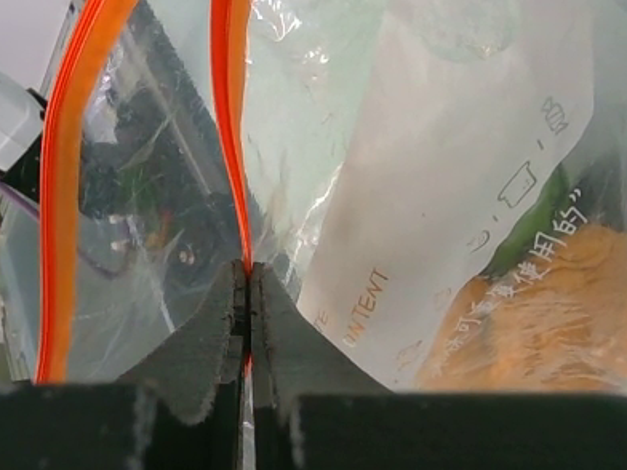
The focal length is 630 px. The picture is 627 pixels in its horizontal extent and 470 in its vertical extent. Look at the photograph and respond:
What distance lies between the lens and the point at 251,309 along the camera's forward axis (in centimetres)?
11.4

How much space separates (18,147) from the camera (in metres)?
0.429

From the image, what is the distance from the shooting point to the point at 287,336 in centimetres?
10.0

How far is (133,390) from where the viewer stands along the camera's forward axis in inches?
1.41

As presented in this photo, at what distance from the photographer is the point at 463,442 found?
0.035 meters

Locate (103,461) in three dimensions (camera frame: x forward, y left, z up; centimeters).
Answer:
(3.3, 1.1, -1.2)

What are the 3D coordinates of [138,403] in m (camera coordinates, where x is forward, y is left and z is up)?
(0.036, 0.010, -0.010)

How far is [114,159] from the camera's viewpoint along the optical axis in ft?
1.860

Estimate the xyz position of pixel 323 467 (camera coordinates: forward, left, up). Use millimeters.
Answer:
(34, -1, -12)

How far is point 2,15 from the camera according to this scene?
26.83 inches

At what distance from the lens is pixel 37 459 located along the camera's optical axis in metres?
0.032

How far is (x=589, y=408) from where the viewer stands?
0.120 feet
